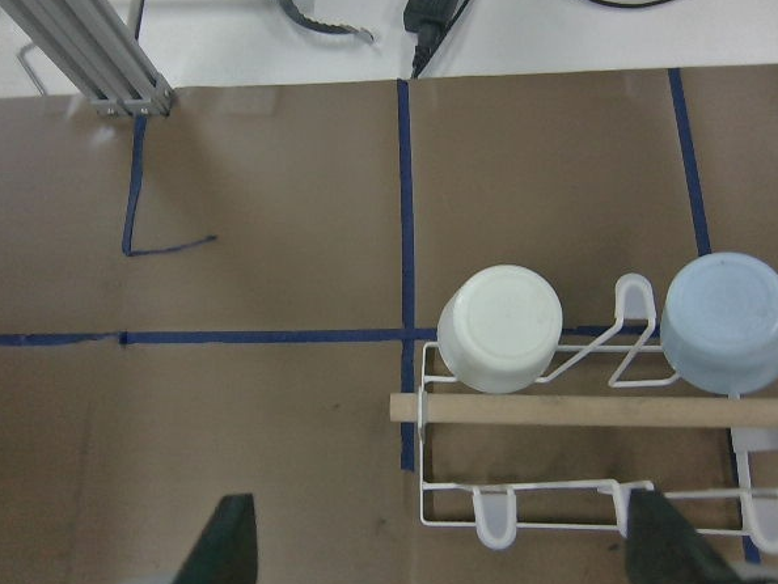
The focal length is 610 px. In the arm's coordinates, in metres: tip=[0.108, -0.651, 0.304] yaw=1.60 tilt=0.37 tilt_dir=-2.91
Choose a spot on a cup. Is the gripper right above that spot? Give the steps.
Cup: at (499, 329)
Spot straight below the gripper: (443, 474)
Gap right in the image ≈ 0.035 m
Gap up in the image ≈ 0.082 m
Image right, in the arm's axes = (cos(yaw), sin(yaw)) = (cos(1.60), sin(1.60)) = (-0.029, 1.000)
Image up, in the arm's axes = (-sin(yaw), cos(yaw)) = (-1.000, -0.029)
Move = gap right * image right + gap up * image up = 0.035 * (-0.029, 1.000) + 0.082 * (-1.000, -0.029) = (-0.083, 0.033) m
Goal = tip + move = (0.108, -0.651) + (-0.083, 0.033) = (0.025, -0.618) m
Distance to move = sqrt((-0.083)^2 + 0.033^2) = 0.089 m
Lined up (within 0.02 m)? 0.089 >= 0.02, so no
